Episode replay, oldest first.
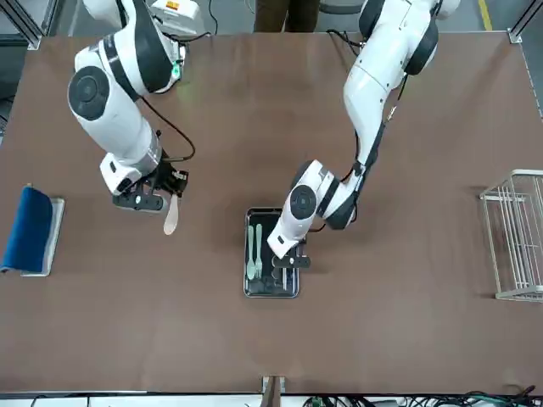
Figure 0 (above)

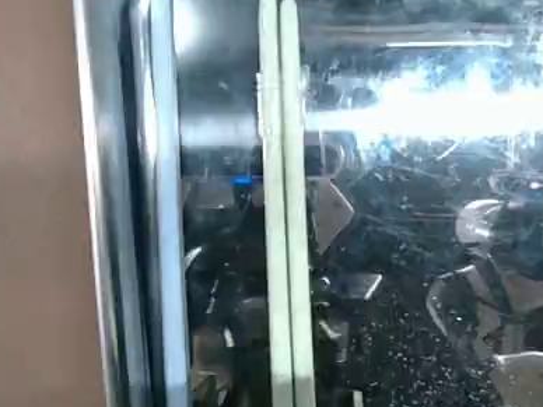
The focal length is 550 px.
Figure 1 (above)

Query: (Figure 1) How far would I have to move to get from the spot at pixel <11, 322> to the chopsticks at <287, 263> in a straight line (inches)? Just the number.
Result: 3.4
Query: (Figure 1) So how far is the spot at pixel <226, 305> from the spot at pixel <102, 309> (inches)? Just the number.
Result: 1.4
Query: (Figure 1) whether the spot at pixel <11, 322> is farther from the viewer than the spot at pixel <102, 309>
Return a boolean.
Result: true
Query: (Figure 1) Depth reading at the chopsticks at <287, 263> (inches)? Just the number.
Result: 6.3
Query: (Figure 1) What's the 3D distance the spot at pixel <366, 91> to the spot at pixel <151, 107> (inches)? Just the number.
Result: 2.5
